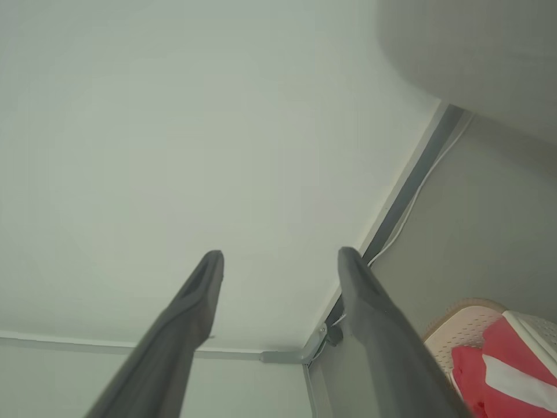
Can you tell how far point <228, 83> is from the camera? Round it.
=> It's 23 inches away.
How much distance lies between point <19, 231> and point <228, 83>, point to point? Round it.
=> Roughly 24 inches in a straight line.
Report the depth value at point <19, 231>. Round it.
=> The camera is 26 inches from point <19, 231>.
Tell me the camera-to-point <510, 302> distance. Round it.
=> 19 inches, roughly.
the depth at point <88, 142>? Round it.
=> Maybe 23 inches.
